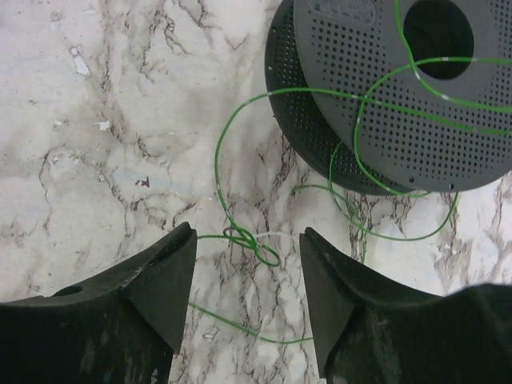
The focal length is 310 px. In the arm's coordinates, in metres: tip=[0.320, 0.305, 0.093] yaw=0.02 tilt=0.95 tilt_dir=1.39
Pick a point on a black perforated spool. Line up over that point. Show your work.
Black perforated spool: at (306, 130)
Where the gripper would land: (221, 227)
Gap right in the picture: about 0.067 m
Gap up in the picture: about 0.074 m
Picture right, in the arm's axes = (cos(yaw), sin(yaw)) = (cos(0.02), sin(0.02)) = (1.000, 0.020)
Picture up, in the arm's axes = (-sin(yaw), cos(yaw)) = (-0.020, 1.000)
Move = gap right * picture right + gap up * picture up = 0.067 * (1.000, 0.020) + 0.074 * (-0.020, 1.000) = (0.066, 0.075) m
Target = tip + move = (0.320, 0.305) + (0.066, 0.075) = (0.386, 0.380) m
Length of the move = sqrt(0.066^2 + 0.075^2) = 0.100 m
Lined up before moving (within 0.02 m)? 0.100 >= 0.02, so no
